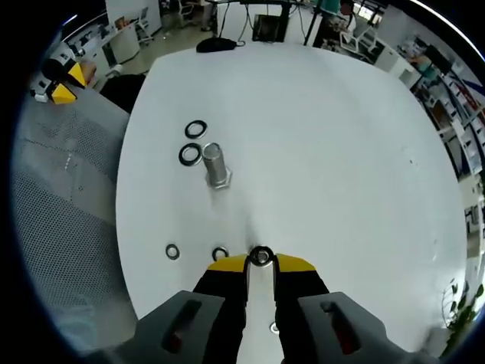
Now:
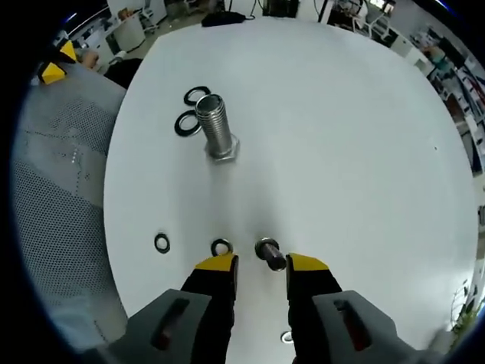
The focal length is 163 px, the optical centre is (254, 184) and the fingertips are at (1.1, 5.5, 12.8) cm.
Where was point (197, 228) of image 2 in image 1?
[199, 239]
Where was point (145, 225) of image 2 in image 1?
[156, 237]
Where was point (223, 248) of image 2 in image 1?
[221, 254]
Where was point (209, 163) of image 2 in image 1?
[208, 190]
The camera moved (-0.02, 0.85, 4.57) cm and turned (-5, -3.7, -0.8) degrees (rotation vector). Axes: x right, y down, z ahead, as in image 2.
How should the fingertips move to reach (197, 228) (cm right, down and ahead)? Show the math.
Same point in image 1: (199, 239)
Lens distortion: small
With the camera's turn undone = (199, 239) rotated by (5, 3.7, 0.8) degrees = (211, 222)
Shift in x = 211 - 197 = 14 px
Pixels from centre = 211 - 254 = -43 px
Depth = (focal length * move right - pixels from centre * move ahead) / shift = (163 * (-0.02) - (-43) * 4.57) / 14 = (-3.26 - (-196.51)) / 14 = 193.25 / 14 = 13.8 cm
Right of the camera ≈ -5.3 cm
Down from the camera ≈ 4.1 cm
From the fingertips = (right, down, depth) - fingertips = (-5.3, 4.1, 13.8) - (1.1, 5.5, 12.8) = (-6.4, -1.4, 1.0) cm
Between the fingers? no
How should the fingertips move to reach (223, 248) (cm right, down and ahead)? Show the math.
Same point in image 1: (221, 254)
Lens distortion: too large to triangulate
Depth ≈ 13.1 cm
Right of the camera ≈ -2.7 cm
Down from the camera ≈ 5.5 cm
From the fingertips = (right, down, depth) - fingertips = (-2.7, 5.5, 13.1) - (1.1, 5.5, 12.8) = (-3.8, 0.0, 0.3) cm
Between the fingers? maybe
